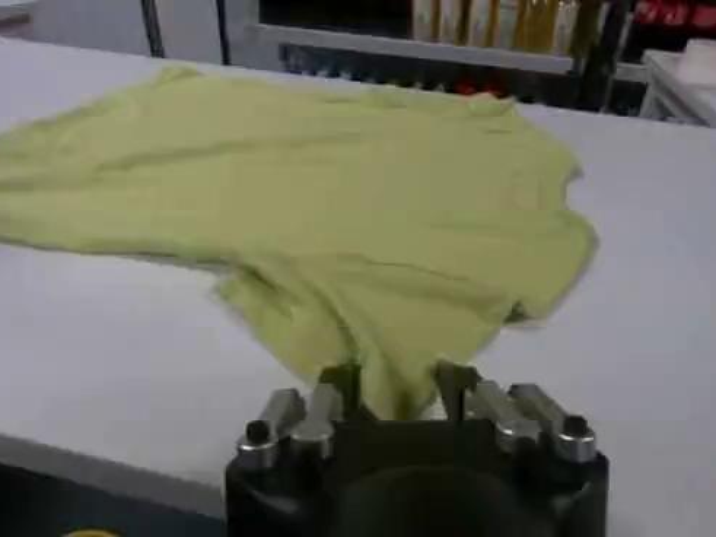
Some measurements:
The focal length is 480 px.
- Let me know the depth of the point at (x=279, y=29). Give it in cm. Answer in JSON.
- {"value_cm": 135.7}
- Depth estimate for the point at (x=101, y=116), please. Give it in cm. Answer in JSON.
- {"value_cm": 42.2}
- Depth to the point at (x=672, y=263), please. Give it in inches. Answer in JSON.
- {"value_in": 11.4}
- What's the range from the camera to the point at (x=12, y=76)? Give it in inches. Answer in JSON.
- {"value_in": 18.9}
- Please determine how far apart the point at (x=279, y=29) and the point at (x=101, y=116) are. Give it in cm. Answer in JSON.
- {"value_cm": 107.5}
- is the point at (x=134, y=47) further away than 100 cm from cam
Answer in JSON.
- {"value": true}
